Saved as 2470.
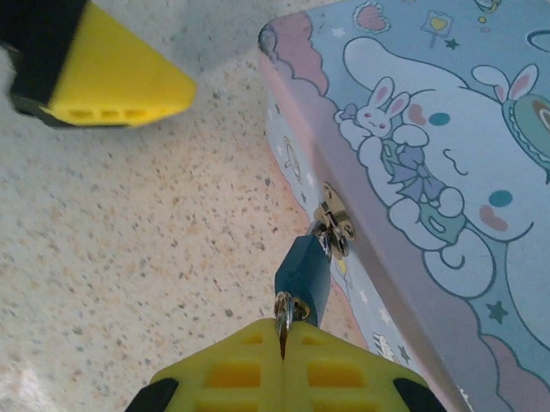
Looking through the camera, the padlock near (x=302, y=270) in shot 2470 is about ten centimetres away.
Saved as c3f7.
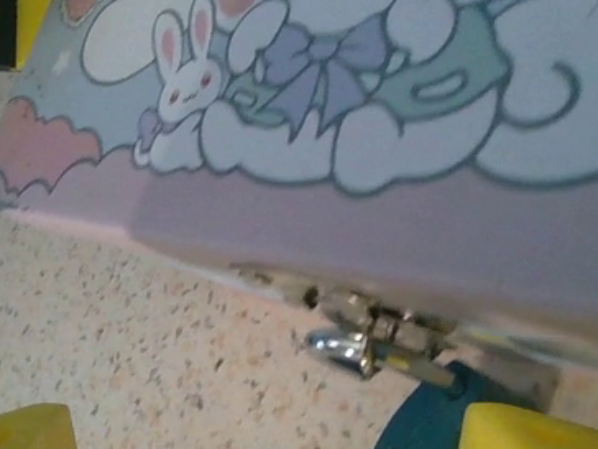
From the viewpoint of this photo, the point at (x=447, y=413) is eleven centimetres away.
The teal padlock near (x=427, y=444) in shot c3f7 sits eleven centimetres from the camera.
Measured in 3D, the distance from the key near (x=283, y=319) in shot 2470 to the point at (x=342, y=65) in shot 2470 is ten centimetres.
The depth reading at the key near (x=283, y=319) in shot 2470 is nine centimetres.
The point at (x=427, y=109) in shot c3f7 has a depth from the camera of seven centimetres.
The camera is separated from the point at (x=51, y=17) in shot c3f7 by fourteen centimetres.
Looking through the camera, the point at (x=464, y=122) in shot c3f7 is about six centimetres away.
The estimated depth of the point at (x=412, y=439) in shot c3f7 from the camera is eleven centimetres.
